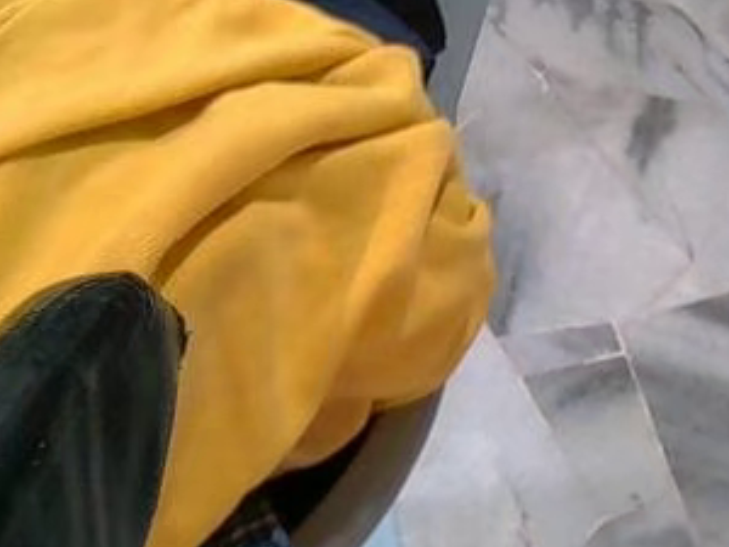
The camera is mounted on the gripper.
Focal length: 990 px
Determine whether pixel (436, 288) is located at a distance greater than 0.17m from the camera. Yes.
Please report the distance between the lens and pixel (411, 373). About 0.279m.
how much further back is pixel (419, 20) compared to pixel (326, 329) About 0.236m.
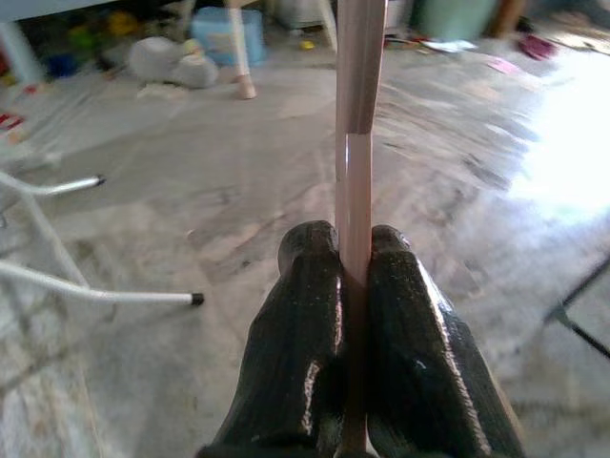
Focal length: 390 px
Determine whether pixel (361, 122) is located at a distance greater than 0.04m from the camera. Yes.
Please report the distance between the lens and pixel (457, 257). About 1.067m.
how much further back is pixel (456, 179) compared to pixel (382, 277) About 1.225m.
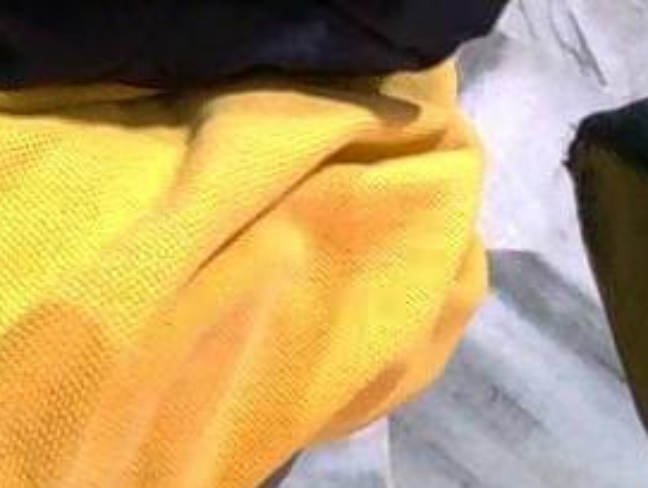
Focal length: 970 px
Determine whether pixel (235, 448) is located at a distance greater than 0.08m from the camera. Yes.
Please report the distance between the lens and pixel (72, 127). About 0.156m.
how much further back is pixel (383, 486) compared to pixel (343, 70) About 0.759m.
